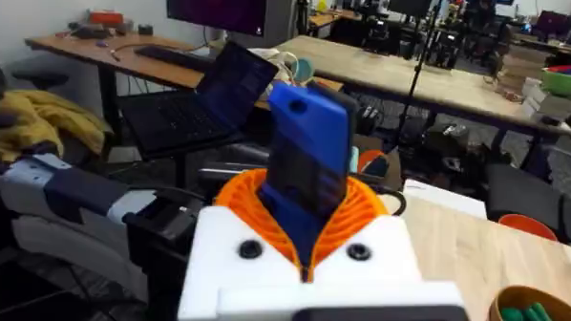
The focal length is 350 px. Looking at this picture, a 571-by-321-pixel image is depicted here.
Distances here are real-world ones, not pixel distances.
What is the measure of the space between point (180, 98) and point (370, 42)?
186.9 centimetres

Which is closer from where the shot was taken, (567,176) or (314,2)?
(567,176)

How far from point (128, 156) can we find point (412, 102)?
1726 mm

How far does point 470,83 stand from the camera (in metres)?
2.273

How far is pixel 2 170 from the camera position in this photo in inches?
15.17

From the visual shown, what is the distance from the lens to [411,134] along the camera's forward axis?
2.666m

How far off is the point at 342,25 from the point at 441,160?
2.250 m

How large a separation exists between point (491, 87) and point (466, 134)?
1.197 feet

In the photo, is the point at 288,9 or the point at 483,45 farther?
the point at 483,45

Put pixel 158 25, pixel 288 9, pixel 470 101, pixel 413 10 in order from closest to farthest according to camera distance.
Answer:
pixel 470 101, pixel 158 25, pixel 288 9, pixel 413 10

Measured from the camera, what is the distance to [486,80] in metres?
2.402

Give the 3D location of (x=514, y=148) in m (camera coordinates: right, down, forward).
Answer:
(1.822, -0.095, 2.722)

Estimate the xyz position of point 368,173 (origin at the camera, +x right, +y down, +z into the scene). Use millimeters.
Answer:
(231, 36, 972)

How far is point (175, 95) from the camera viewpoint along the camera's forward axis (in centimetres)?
105.5

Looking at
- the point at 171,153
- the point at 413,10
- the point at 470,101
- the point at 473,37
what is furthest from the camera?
the point at 473,37

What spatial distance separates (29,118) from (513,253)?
1.552 m

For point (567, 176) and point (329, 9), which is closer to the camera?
point (567, 176)

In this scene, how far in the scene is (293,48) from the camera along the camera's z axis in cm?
233.7

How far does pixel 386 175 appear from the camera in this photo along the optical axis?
0.997 metres

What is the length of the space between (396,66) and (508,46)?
2.271 ft

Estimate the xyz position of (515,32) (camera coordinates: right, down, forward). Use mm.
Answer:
(1522, -847, 2245)

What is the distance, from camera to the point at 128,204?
36.3cm

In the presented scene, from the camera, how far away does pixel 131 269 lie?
1.242 ft
